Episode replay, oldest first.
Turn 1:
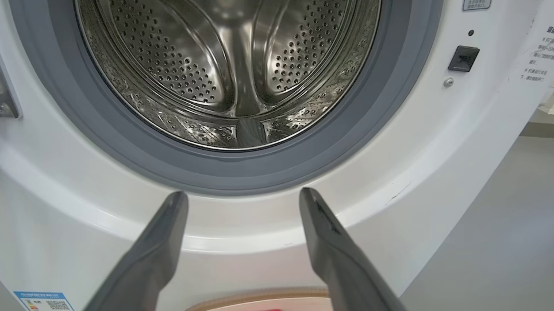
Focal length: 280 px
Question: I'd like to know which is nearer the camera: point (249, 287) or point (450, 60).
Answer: point (450, 60)

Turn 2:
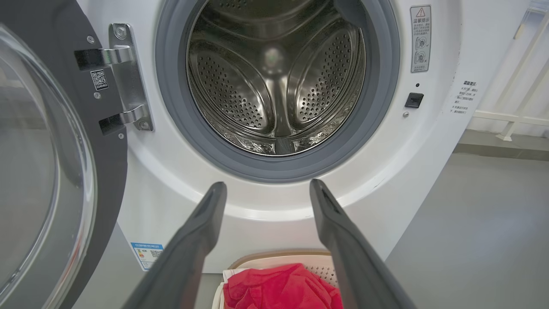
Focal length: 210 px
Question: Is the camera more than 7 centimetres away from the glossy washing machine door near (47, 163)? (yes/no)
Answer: yes

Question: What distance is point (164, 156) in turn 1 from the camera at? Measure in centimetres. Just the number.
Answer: 26.7

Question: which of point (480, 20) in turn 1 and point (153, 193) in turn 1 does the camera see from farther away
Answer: point (153, 193) in turn 1

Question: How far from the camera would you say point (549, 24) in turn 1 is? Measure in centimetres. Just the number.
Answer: 22.2

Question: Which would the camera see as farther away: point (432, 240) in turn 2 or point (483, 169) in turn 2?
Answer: point (483, 169) in turn 2

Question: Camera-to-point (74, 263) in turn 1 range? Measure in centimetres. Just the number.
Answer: 29.5

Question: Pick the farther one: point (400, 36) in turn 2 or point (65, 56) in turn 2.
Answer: point (400, 36) in turn 2

